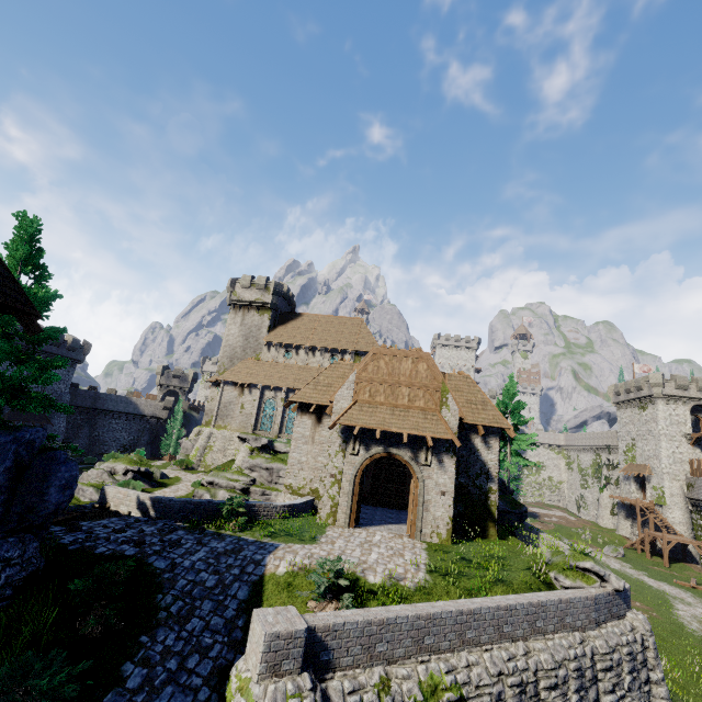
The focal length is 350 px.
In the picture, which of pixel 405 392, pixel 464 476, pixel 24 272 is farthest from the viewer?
pixel 464 476

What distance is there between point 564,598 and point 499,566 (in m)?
2.80

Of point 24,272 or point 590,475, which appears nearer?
point 24,272

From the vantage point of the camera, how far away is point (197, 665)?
8.08 meters

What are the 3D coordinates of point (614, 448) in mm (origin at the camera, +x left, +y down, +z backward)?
(-45822, 16862, -60969)

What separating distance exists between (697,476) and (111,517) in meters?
61.3

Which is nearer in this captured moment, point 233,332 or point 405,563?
point 405,563

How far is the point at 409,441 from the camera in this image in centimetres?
1759

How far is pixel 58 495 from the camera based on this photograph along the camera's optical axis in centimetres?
945

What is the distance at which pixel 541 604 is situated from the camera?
11336 mm

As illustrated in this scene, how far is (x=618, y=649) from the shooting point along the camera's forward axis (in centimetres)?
1219

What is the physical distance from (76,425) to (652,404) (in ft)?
277

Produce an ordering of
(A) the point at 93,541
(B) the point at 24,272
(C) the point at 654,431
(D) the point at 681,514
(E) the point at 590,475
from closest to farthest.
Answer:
(A) the point at 93,541
(B) the point at 24,272
(D) the point at 681,514
(C) the point at 654,431
(E) the point at 590,475

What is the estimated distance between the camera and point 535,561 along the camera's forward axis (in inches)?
608

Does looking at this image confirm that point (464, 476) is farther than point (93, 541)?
Yes

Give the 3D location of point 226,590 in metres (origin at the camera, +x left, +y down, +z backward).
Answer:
(3.60, 6.92, -10.14)

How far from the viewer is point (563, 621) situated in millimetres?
11688

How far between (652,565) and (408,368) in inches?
1714

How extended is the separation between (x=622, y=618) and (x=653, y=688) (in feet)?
6.98

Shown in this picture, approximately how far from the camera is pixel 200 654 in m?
8.32

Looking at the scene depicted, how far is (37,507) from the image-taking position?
9141 mm

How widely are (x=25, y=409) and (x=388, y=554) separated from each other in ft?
42.7

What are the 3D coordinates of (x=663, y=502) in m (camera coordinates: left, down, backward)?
(-40.45, 19.69, -45.50)
